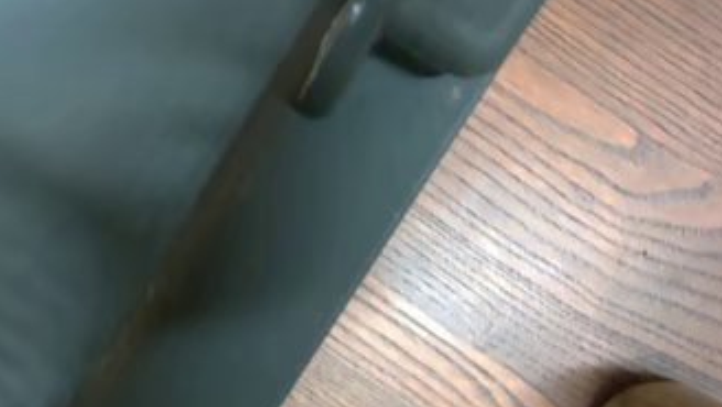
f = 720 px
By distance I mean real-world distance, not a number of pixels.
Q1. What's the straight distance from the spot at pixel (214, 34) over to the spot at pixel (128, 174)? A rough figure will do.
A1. Somewhere around 7 cm.

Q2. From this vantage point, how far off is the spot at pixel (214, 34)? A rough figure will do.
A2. The depth is 30 cm.

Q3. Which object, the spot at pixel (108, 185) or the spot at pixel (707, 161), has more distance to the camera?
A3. My answer is the spot at pixel (707, 161).

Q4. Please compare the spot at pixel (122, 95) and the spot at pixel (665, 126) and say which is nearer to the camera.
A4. The spot at pixel (122, 95) sits closer.

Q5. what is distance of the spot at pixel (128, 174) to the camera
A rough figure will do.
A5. Depth: 30 cm.

